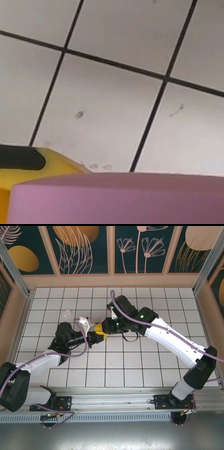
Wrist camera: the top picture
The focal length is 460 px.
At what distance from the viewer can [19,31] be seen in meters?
0.43

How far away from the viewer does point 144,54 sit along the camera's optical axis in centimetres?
37.5

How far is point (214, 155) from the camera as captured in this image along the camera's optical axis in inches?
13.15

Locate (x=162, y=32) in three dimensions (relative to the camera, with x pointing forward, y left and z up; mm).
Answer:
(372, -40, 62)

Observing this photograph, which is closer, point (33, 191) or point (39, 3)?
point (33, 191)

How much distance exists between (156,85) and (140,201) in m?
0.30

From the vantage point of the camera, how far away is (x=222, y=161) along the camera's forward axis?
331mm

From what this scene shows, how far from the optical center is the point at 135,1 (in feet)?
1.27

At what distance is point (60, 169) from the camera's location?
11.0cm

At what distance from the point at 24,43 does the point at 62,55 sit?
0.04 meters

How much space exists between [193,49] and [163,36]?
0.03 meters

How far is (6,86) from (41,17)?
0.07m

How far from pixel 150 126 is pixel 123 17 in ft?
0.32

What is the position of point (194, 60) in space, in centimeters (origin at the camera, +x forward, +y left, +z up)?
(35.6, -6.3, 3.8)

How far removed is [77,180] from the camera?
79 mm

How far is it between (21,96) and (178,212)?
0.37 m

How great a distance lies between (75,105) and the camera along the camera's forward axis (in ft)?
1.29

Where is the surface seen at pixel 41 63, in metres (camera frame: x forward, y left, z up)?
(0.416, 0.063, 0.042)

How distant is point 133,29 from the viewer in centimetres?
38.4
